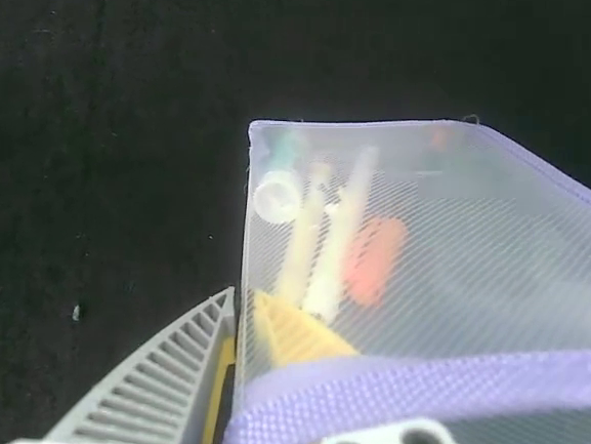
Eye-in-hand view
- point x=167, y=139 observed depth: 25.8cm
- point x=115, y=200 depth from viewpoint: 25.6cm
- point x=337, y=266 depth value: 18.5cm
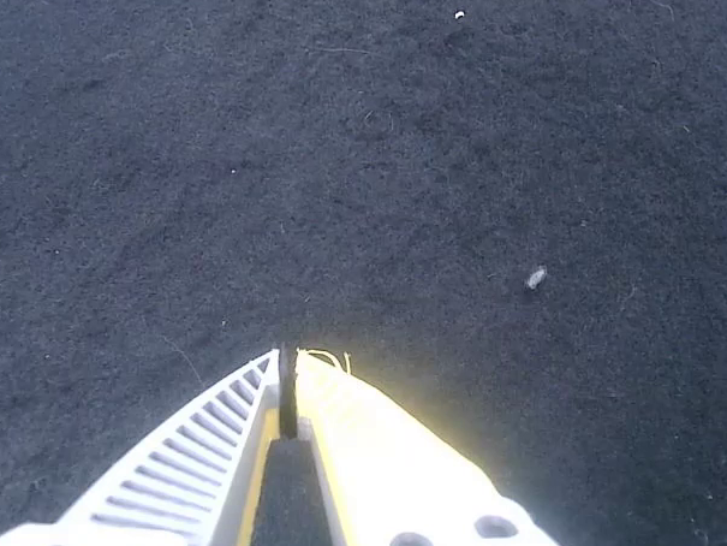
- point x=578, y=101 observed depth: 20.7cm
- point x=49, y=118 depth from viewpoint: 18.7cm
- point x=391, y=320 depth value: 17.1cm
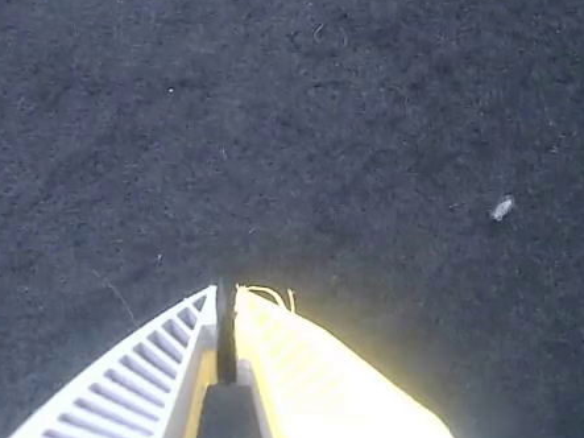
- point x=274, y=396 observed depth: 9.6cm
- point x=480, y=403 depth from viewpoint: 16.0cm
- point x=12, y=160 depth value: 17.5cm
